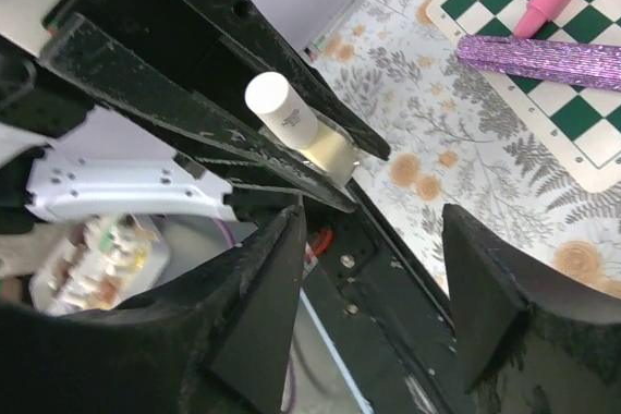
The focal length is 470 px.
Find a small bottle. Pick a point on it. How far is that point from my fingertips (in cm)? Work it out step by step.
Where the fingertips would meet: at (372, 215), depth ≈ 14.9 cm
Small bottle: at (276, 102), depth ≈ 15.4 cm
Ahead = object depth − fingertip depth = 15.4 − 14.9 = 0.5 cm
Right of the fingertips ≈ -3.1 cm
Down from the fingertips ≈ -3.6 cm
Distance = √(ahead² + right² + down²) = √(0.5² + (-3.1)² + (-3.6)²) = 4.8 cm
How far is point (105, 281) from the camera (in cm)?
75.2
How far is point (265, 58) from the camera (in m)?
0.188
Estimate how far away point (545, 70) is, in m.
0.465
